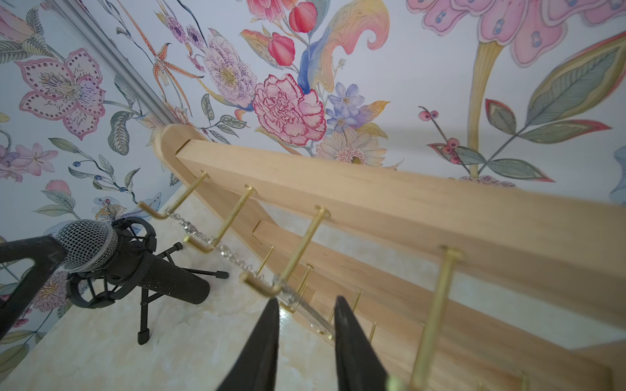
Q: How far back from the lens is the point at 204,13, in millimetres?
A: The depth is 304 millimetres.
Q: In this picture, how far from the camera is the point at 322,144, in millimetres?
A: I'd estimate 373 millimetres.
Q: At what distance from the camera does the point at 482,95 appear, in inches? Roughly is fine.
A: Looks like 8 inches.
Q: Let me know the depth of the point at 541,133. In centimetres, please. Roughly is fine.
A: It's roughly 21 centimetres from the lens.
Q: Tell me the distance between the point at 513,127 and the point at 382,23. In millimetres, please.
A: Roughly 159 millimetres.
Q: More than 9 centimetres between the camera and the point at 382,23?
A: Yes.
